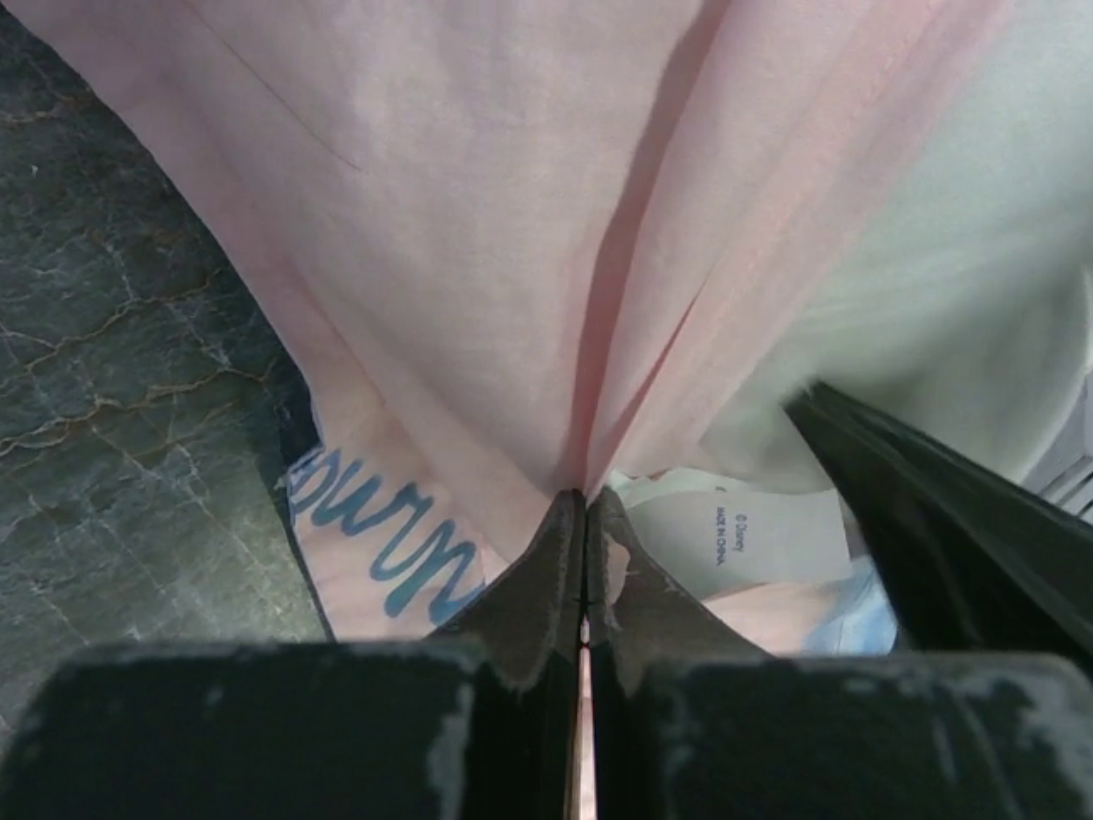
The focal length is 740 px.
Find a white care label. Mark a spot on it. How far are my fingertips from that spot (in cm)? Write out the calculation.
Where the fingertips would meet: pixel (586, 505), depth ~ 14.9 cm
White care label: pixel (731, 537), depth ~ 16.1 cm
Ahead = object depth - fingertip depth = 16.1 - 14.9 = 1.2 cm
Right of the fingertips ~ 3.2 cm
Down from the fingertips ~ 0.9 cm
Total distance = sqrt(ahead**2 + right**2 + down**2) = sqrt(1.2**2 + 3.2**2 + 0.9**2) = 3.5 cm
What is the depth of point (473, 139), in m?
0.115
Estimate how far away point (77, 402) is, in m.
0.151
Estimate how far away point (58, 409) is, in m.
0.149
